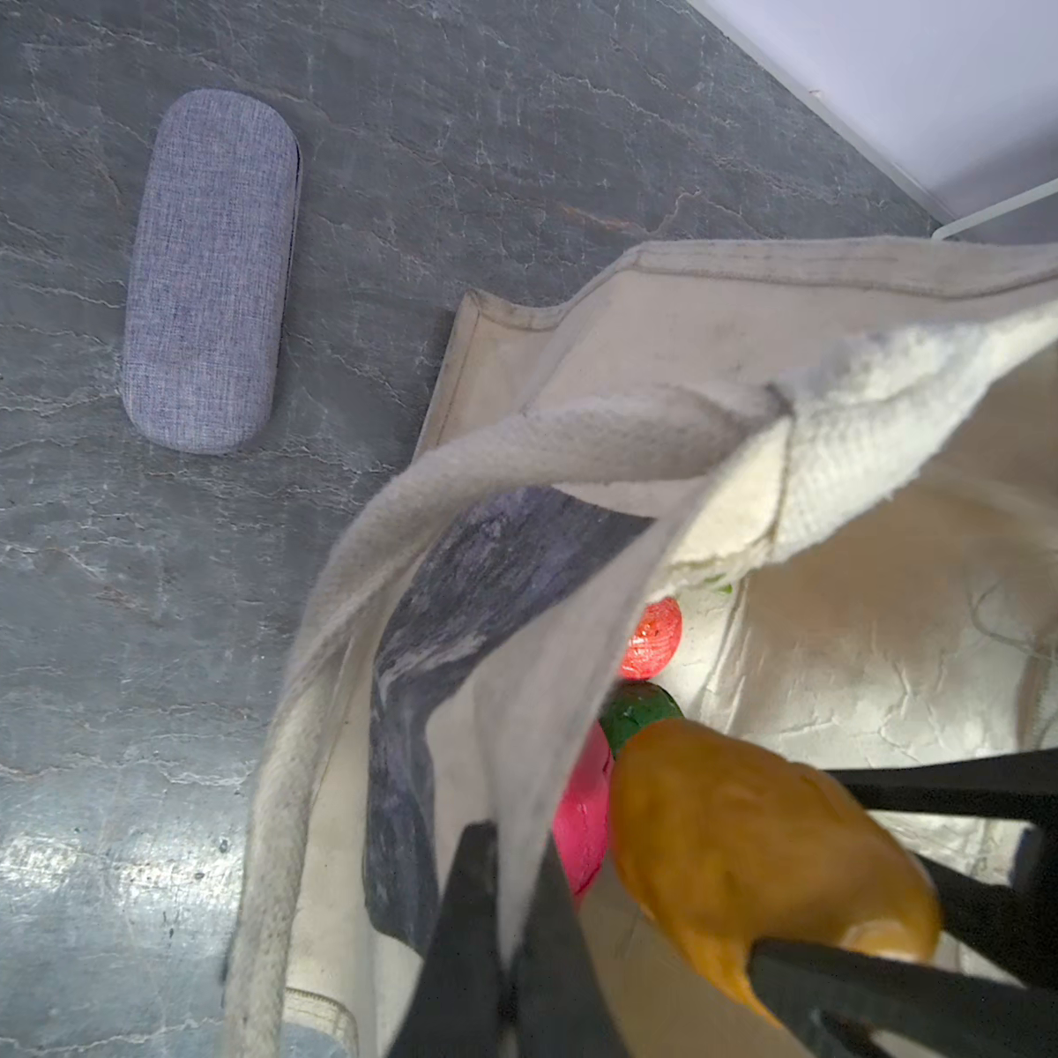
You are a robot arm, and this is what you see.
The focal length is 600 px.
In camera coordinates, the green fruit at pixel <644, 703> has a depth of 28 centimeters.
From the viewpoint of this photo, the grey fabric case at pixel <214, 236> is 27 centimeters away.
